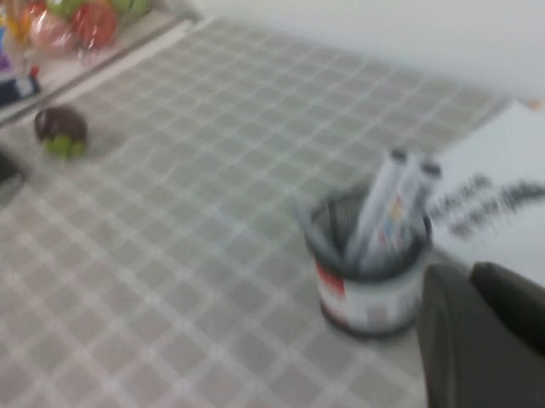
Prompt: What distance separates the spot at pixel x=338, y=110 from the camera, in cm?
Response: 62 cm

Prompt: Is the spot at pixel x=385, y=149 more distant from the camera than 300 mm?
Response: yes

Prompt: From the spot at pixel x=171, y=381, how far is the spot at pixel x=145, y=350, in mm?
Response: 39 mm

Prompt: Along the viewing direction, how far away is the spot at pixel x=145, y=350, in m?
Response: 0.42 m

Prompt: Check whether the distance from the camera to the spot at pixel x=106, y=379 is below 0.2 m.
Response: no

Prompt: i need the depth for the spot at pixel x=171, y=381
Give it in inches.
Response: 15 in

